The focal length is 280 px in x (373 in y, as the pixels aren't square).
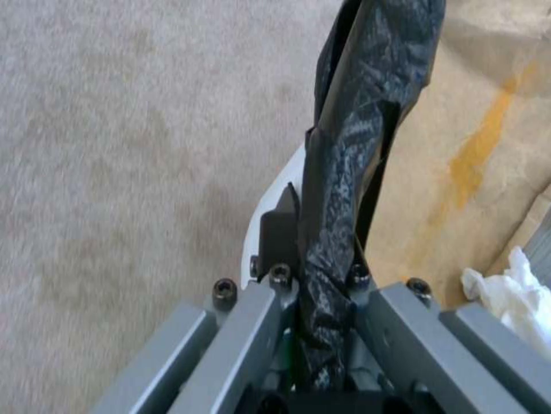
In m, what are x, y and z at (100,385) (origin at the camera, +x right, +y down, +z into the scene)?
(-0.200, 0.155, 0.319)

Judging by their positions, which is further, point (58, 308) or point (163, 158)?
point (163, 158)

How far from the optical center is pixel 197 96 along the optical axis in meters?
0.474

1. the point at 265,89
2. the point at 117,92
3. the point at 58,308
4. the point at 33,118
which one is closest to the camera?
the point at 58,308

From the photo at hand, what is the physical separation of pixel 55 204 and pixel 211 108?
244mm

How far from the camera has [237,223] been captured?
0.439m

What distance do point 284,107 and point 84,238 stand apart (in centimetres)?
36.5

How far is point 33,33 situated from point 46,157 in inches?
5.94

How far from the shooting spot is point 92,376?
1.050 ft

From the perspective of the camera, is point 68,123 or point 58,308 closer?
point 58,308

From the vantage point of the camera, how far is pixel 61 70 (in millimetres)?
399

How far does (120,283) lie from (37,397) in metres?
0.114

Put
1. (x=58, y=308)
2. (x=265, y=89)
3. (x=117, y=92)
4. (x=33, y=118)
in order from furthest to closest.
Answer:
(x=265, y=89), (x=117, y=92), (x=33, y=118), (x=58, y=308)

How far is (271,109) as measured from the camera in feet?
1.729

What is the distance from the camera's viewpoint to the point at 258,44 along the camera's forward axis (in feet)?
1.836

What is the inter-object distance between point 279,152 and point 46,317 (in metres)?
0.371

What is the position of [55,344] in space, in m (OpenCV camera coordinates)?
(-0.250, 0.119, 0.315)

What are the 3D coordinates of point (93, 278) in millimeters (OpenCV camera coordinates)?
(-226, 68, 347)

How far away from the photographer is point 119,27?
0.453m

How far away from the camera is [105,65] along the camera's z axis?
0.427 metres

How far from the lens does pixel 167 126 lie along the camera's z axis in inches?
17.25

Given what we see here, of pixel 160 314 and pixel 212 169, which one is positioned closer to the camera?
pixel 160 314

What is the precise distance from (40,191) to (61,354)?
15.4 centimetres
